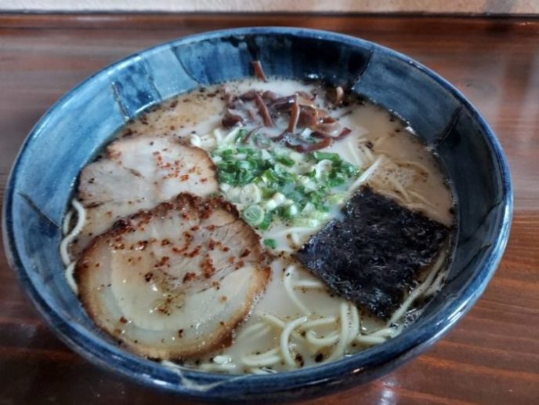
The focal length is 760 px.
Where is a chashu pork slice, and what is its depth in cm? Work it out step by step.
Location: (175, 277)
Opposite edges: (82, 302), (262, 252)
Size in the image = √((262 − 82)² + (302 − 252)²) = 187 px
Physical size ≈ 7.7 cm
Distance from the camera = focal length × physical size / size in the image = 760 × 7.7 / 187 = 31.3 cm
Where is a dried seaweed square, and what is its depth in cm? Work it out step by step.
Location: (373, 251)
Opposite edges: (309, 268), (448, 231)
Size in the image = √((448 − 309)² + (268 − 231)²) = 144 px
Physical size ≈ 6.2 cm
Distance from the camera = focal length × physical size / size in the image = 760 × 6.2 / 144 = 32.7 cm
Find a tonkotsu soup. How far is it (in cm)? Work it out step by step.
Location: (258, 227)
Opposite edges: (60, 249), (452, 208)
Size in the image = √((452 − 60)² + (249 − 208)²) = 394 px
Physical size ≈ 17.3 cm
Distance from the camera = focal length × physical size / size in the image = 760 × 17.3 / 394 = 33.4 cm
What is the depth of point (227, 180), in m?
0.36
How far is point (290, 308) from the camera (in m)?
0.31
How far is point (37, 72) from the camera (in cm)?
45.3
